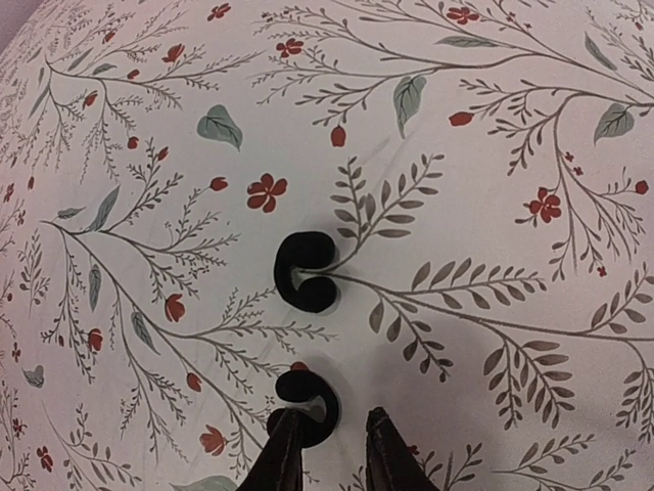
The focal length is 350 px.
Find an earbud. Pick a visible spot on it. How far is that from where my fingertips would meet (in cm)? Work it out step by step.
Where the fingertips would meet: at (333, 421), depth ~ 9.3 cm
Earbud: at (302, 250), depth ~ 11.7 cm
Forward = object depth - fingertip depth = 11.7 - 9.3 = 2.4 cm
Right of the fingertips ~ -1.0 cm
Down from the fingertips ~ -5.0 cm
Distance = sqrt(forward**2 + right**2 + down**2) = sqrt(2.4**2 + (-1.0)**2 + (-5.0)**2) = 5.6 cm
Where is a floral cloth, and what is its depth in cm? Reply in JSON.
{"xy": [464, 142], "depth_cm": 12.4}
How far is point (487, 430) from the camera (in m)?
0.096
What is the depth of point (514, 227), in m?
0.111
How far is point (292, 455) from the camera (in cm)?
7.7
